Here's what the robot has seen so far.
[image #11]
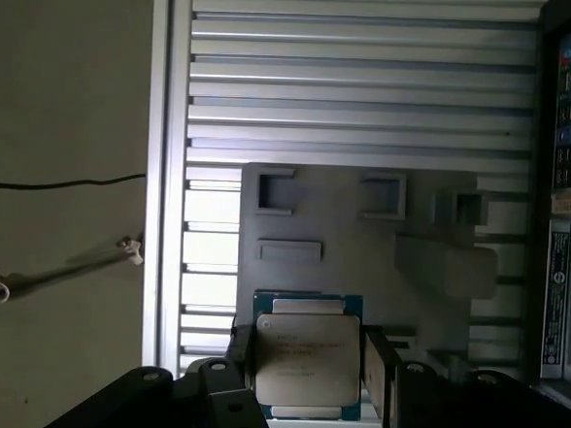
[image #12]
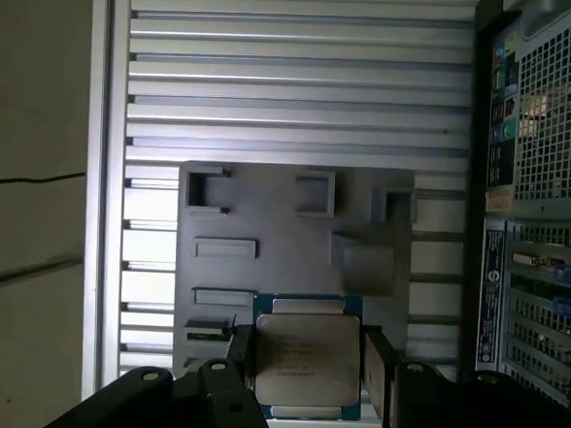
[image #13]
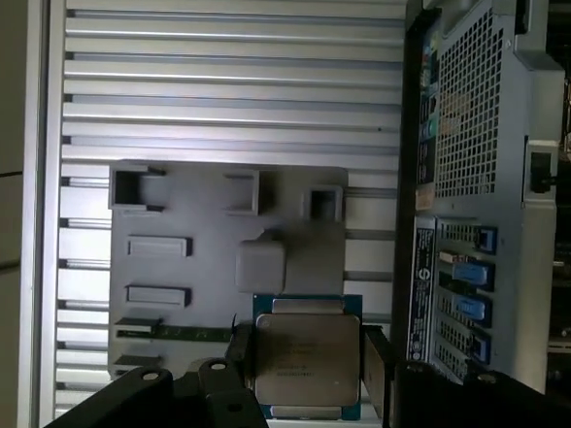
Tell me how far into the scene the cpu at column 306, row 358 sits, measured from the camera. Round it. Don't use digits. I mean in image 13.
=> Fifteen centimetres
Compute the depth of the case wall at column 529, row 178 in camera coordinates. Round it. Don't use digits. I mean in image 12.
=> Twenty-eight centimetres
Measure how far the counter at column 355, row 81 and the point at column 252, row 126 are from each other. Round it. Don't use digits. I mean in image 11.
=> Eleven centimetres
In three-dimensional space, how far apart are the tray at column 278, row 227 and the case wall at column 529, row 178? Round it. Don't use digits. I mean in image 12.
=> Twenty centimetres
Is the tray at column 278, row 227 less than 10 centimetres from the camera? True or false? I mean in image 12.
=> False
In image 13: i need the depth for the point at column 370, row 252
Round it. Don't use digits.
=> Thirty-six centimetres
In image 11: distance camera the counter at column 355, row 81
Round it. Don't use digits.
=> Thirty-six centimetres
